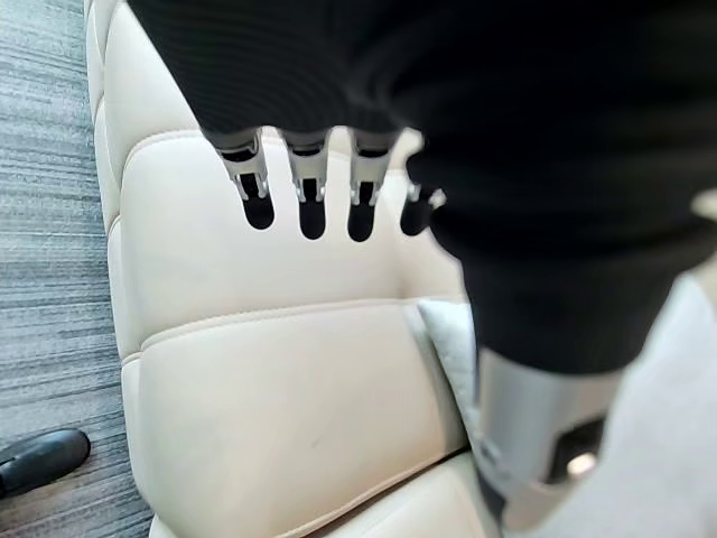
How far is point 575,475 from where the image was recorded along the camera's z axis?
80 millimetres

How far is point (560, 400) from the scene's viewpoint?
71 mm

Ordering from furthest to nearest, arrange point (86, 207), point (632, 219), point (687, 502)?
point (86, 207) > point (687, 502) > point (632, 219)

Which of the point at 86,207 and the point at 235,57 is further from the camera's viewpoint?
the point at 86,207

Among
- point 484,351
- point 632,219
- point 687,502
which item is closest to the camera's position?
point 632,219

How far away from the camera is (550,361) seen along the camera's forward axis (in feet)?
0.22

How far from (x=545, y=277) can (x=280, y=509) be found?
31.2 cm

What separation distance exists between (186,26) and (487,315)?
7.8 centimetres

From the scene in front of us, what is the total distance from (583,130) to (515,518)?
0.303 ft

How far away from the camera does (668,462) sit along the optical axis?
0.38 meters

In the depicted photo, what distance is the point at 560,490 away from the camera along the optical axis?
8.3 cm

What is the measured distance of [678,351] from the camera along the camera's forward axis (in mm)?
405

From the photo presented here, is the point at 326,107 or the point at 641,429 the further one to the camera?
the point at 641,429

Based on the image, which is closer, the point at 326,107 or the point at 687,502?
the point at 326,107

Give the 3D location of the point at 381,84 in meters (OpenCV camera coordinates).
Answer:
(0.003, -0.038, 0.065)

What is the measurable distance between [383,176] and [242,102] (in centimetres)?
8.2

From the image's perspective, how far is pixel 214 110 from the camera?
8.2 centimetres

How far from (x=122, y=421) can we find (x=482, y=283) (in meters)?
0.68

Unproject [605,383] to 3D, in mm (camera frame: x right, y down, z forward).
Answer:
(47, 18, 69)

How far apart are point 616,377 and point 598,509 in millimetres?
430

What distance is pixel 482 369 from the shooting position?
0.269 feet

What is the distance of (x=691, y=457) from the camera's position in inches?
14.86

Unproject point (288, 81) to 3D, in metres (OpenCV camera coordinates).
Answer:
(-0.016, -0.043, 0.072)
